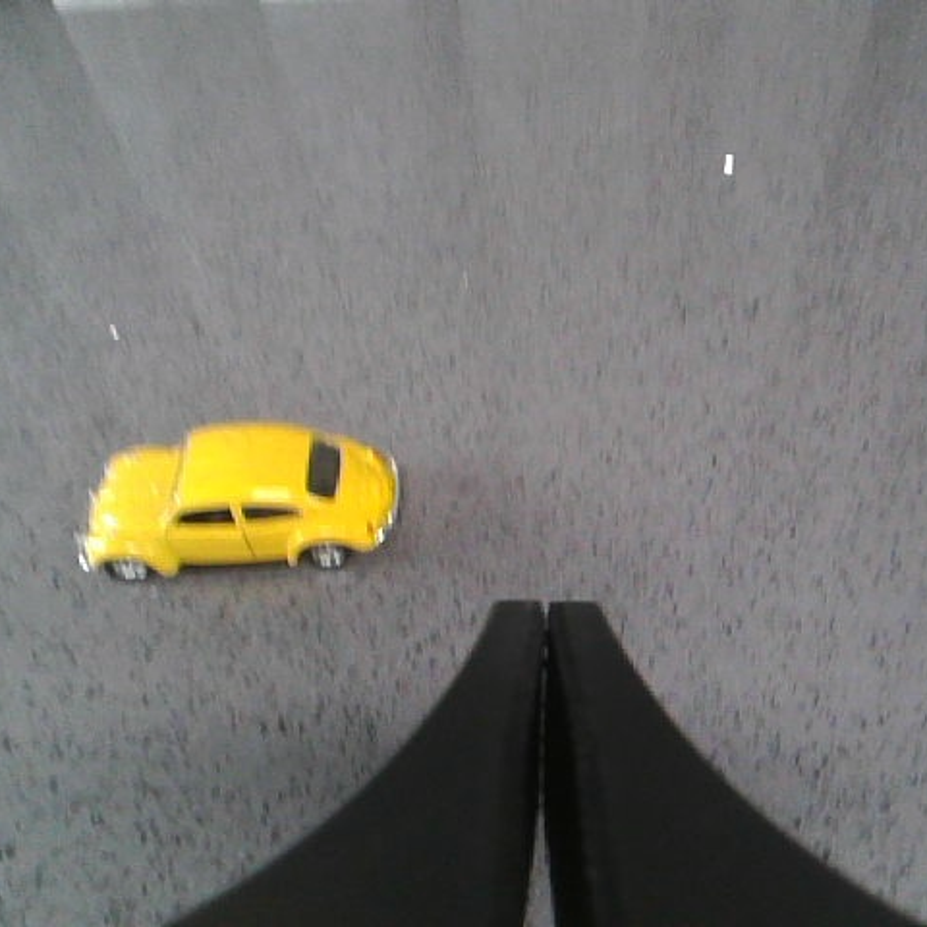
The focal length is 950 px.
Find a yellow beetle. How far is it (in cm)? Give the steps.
Pixel: (248, 491)
Endpoints: (91, 507), (397, 488)
Size in pixels = √((397 − 91)² + (507 − 488)²) = 307 px
Actual size ≈ 10.6 cm
Depth = focal length × actual size / size in pixels = 950 × 10.6 / 307 = 32.8 cm
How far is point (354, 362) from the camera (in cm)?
40.4
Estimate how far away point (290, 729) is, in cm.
30.4
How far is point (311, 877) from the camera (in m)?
0.060
